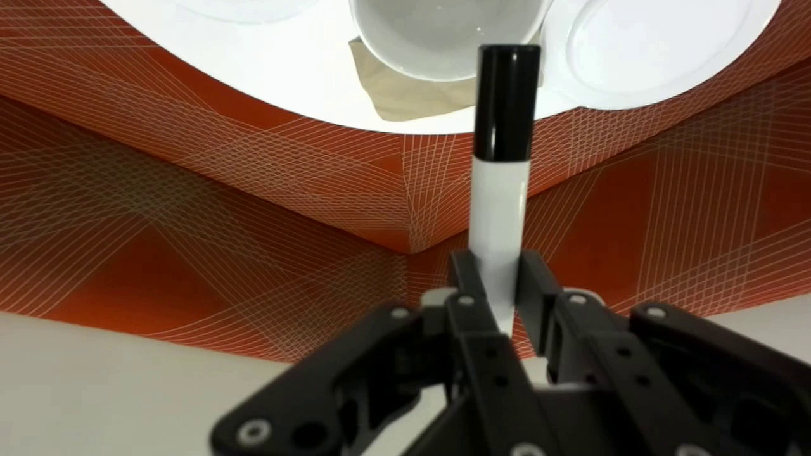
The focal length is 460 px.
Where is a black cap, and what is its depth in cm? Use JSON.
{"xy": [508, 61], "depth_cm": 13.2}
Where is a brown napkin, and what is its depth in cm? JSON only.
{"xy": [409, 99], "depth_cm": 45.0}
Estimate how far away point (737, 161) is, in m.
0.836
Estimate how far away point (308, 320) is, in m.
1.122
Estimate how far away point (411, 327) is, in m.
0.117
